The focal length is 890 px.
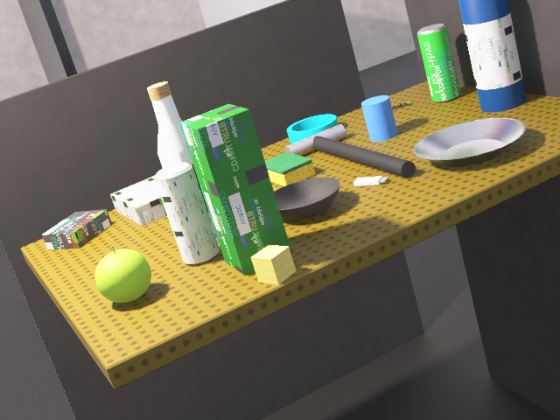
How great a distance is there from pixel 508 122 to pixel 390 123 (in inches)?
8.74

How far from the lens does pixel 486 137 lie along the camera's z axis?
1.349 m

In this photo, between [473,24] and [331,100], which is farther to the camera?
[331,100]

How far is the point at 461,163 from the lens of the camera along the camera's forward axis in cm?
126.5

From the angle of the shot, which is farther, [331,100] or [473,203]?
[331,100]

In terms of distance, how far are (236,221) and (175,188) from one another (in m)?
0.109

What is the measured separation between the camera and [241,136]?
109.1 cm

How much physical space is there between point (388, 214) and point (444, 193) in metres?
0.085

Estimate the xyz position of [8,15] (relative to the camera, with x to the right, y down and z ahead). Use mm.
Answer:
(-1383, -991, 4523)

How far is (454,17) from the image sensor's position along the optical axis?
161.7 cm

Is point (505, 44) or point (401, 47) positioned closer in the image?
point (505, 44)

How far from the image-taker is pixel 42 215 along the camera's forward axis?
1815 millimetres

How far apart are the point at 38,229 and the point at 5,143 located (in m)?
0.188

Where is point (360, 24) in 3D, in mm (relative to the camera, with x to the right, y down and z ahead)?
(473, -1099, 5252)

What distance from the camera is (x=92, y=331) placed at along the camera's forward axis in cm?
110.5

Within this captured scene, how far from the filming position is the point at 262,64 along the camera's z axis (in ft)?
6.417

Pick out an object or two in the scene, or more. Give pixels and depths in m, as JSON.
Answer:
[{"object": "can", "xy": [439, 63], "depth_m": 1.576}, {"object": "sponge", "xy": [289, 168], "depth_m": 1.404}]

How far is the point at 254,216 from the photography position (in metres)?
1.121
